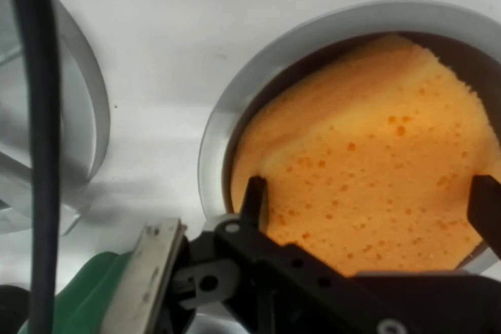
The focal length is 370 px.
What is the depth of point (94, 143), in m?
0.153
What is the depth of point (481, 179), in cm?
15.1
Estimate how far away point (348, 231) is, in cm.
16.1
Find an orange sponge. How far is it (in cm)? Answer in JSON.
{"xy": [368, 145], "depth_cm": 14.4}
